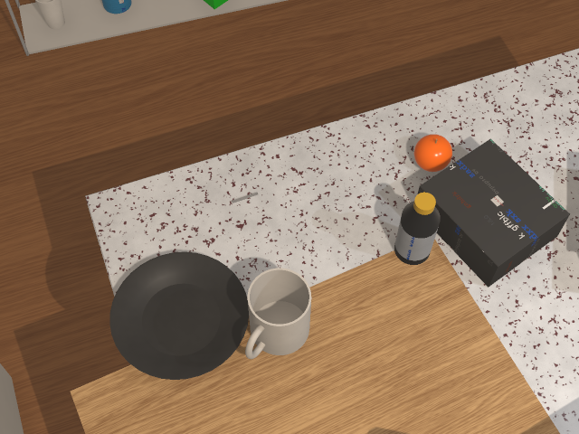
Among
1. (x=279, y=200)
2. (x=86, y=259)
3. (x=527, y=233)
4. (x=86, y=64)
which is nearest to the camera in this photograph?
(x=527, y=233)

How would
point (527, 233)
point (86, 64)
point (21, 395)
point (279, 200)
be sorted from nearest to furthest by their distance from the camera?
point (527, 233) < point (279, 200) < point (21, 395) < point (86, 64)

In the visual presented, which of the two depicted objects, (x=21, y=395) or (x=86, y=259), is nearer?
(x=21, y=395)

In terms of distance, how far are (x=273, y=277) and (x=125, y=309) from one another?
0.23 metres

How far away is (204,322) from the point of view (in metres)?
1.27

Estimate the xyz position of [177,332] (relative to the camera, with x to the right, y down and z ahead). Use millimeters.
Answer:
(-165, 170, 1260)

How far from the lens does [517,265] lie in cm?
131.8

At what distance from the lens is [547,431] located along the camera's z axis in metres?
1.19

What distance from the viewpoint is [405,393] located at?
1.22 meters

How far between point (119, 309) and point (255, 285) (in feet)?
0.71

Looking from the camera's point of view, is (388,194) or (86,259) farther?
(86,259)

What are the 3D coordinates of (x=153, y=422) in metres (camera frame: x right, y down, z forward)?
(-0.191, 0.288, 1.196)

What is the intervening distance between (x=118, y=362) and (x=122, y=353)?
69.0 centimetres

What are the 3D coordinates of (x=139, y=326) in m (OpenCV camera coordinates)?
(-0.221, 0.163, 1.263)

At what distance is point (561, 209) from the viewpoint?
1293 millimetres

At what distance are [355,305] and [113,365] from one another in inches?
31.17

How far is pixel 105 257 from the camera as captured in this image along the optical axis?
52.31 inches

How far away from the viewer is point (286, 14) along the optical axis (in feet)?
7.91

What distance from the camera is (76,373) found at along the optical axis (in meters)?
1.87

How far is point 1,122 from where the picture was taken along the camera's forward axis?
221.5 cm

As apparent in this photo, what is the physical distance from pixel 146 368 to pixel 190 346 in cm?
7.3

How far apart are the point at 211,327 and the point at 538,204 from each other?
0.53 metres

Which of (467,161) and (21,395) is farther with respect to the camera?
(21,395)
